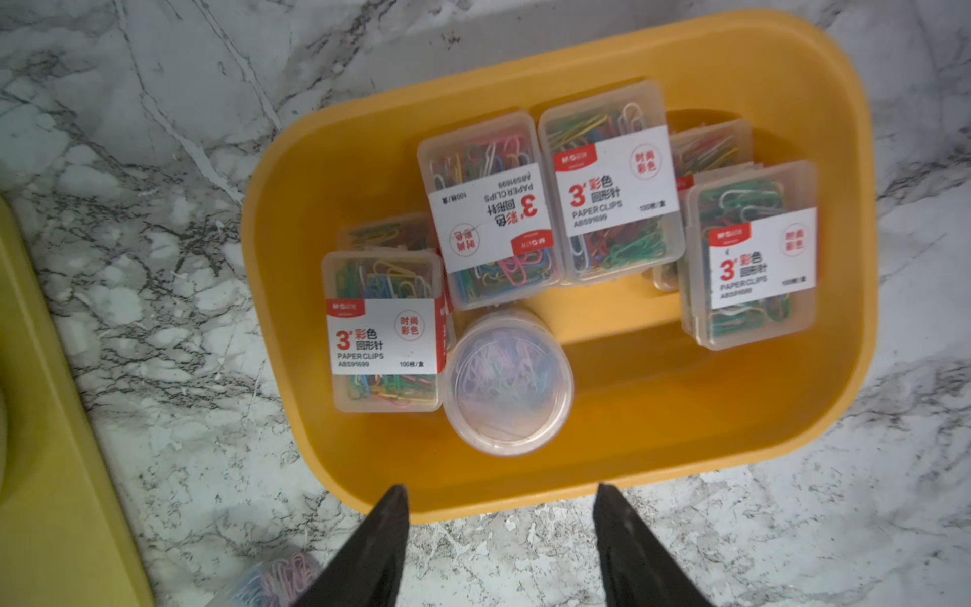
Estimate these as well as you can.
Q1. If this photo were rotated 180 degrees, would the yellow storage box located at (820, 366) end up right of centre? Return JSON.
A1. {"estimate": "no"}

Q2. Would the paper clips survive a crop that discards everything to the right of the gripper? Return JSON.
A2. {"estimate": "no"}

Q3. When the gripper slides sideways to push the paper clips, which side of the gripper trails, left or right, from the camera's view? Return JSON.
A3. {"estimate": "left"}

